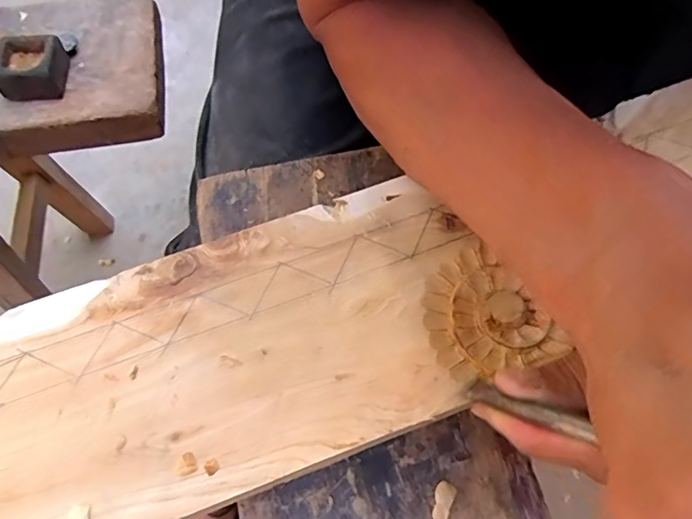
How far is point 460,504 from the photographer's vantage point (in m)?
0.266

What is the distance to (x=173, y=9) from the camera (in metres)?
1.210

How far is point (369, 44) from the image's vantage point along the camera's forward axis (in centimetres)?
27.6

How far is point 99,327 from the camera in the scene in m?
0.244

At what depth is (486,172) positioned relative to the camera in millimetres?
218

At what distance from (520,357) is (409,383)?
54 millimetres

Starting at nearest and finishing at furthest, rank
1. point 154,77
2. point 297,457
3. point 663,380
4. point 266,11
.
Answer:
1. point 663,380
2. point 297,457
3. point 266,11
4. point 154,77

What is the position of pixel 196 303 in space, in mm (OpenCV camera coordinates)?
(-72, 21, 252)

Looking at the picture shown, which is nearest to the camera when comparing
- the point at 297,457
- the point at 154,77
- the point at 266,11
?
the point at 297,457

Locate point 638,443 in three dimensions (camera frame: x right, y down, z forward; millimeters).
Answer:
(73, 47, 139)

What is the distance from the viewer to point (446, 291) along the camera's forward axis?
26.4 cm

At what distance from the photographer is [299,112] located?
0.380 meters

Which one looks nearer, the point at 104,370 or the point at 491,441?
the point at 104,370

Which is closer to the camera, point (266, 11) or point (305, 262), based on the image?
point (305, 262)

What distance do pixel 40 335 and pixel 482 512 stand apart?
23.0 centimetres

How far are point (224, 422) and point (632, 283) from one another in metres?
0.166

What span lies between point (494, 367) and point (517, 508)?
0.078 m

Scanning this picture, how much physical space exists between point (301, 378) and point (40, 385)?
4.67 inches

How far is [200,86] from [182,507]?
3.413ft

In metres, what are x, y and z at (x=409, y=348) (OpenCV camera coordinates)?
(0.029, 0.041, 0.247)

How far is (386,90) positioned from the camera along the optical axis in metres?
0.265

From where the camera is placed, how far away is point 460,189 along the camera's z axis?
0.747 feet
